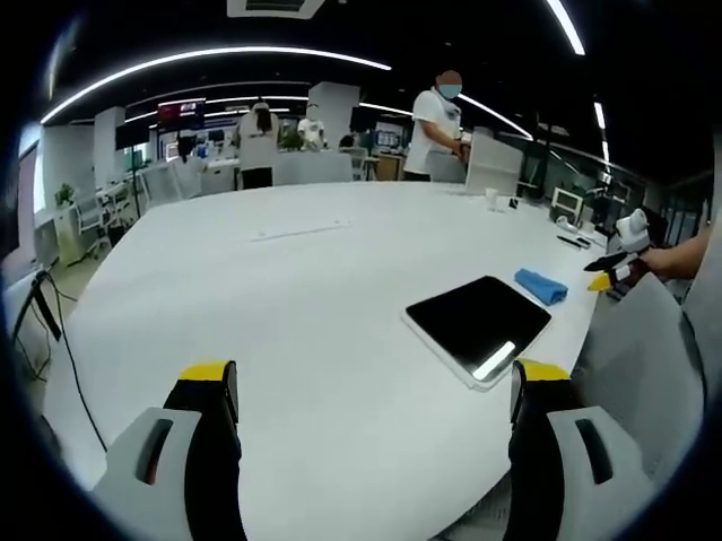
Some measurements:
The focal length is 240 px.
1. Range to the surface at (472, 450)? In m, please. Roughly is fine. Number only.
0.16
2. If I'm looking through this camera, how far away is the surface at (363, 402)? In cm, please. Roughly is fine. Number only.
21
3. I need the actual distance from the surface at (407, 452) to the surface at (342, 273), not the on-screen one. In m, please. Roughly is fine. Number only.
0.31
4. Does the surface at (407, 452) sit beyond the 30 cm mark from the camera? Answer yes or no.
No.
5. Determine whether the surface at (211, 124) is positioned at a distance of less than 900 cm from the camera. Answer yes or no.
Yes.
